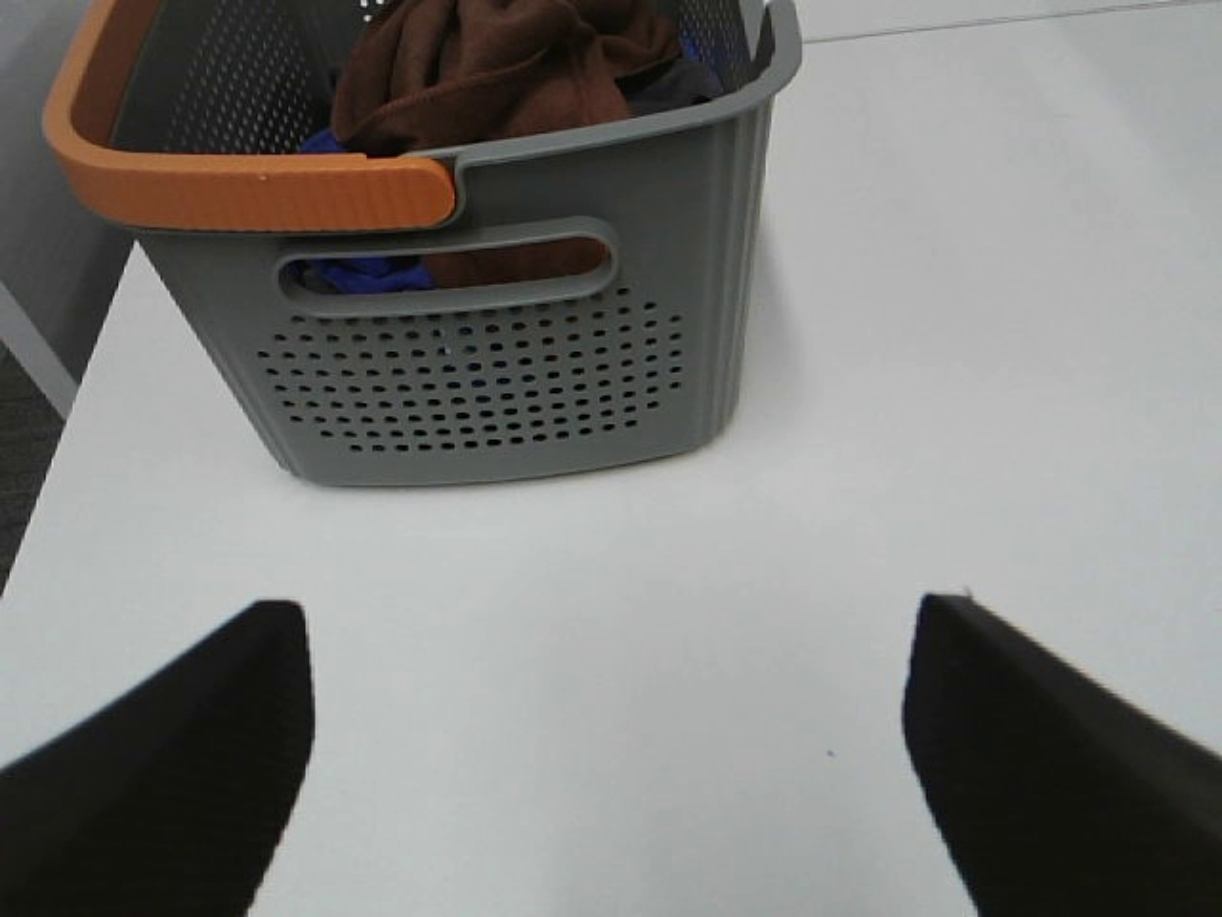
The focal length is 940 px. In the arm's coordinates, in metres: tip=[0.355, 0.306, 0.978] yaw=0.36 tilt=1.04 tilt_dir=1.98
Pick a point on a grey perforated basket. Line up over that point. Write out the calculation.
Grey perforated basket: pixel (497, 363)
Spot straight below the gripper: below the picture
Error right in the picture ≈ -0.055 m
Error up in the picture ≈ 0.204 m
Picture right, in the arm's axes = (cos(yaw), sin(yaw)) = (cos(0.36), sin(0.36)) = (0.936, 0.352)
Picture up, in the arm's axes = (-sin(yaw), cos(yaw)) = (-0.352, 0.936)
Move = error right · picture right + error up · picture up = -0.055 · (0.936, 0.352) + 0.204 · (-0.352, 0.936) = (-0.123, 0.172) m
Goal = tip + move = (0.355, 0.306) + (-0.123, 0.172) = (0.232, 0.478) m
Distance to move = √((-0.123)² + 0.172²) = 0.211 m
Lined up already (within 0.02 m)? 0.211 ≥ 0.02, so no
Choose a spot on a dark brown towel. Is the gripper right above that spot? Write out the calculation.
Dark brown towel: pixel (501, 67)
Spot straight below the gripper: below the picture
Error right in the picture ≈ -0.054 m
Error up in the picture ≈ 0.329 m
Picture right, in the arm's axes = (cos(yaw), sin(yaw)) = (cos(0.36), sin(0.36)) = (0.936, 0.352)
Picture up, in the arm's axes = (-sin(yaw), cos(yaw)) = (-0.352, 0.936)
Move = error right · picture right + error up · picture up = -0.054 · (0.936, 0.352) + 0.329 · (-0.352, 0.936) = (-0.166, 0.289) m
Goal = tip + move = (0.355, 0.306) + (-0.166, 0.289) = (0.189, 0.595) m
Distance to move = √((-0.166)² + 0.289²) = 0.333 m
Lined up (within 0.02 m)? 0.333 ≥ 0.02, so no
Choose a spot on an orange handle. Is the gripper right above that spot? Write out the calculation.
Orange handle: pixel (228, 182)
Spot straight below the gripper: below the picture
Error right in the picture ≈ -0.125 m
Error up in the picture ≈ 0.196 m
Picture right, in the arm's axes = (cos(yaw), sin(yaw)) = (cos(0.36), sin(0.36)) = (0.936, 0.352)
Picture up, in the arm's axes = (-sin(yaw), cos(yaw)) = (-0.352, 0.936)
Move = error right · picture right + error up · picture up = -0.125 · (0.936, 0.352) + 0.196 · (-0.352, 0.936) = (-0.186, 0.139) m
Goal = tip + move = (0.355, 0.306) + (-0.186, 0.139) = (0.169, 0.445) m
Distance to move = √((-0.186)² + 0.139²) = 0.232 m
Lined up (within 0.02 m)? 0.232 ≥ 0.02, so no
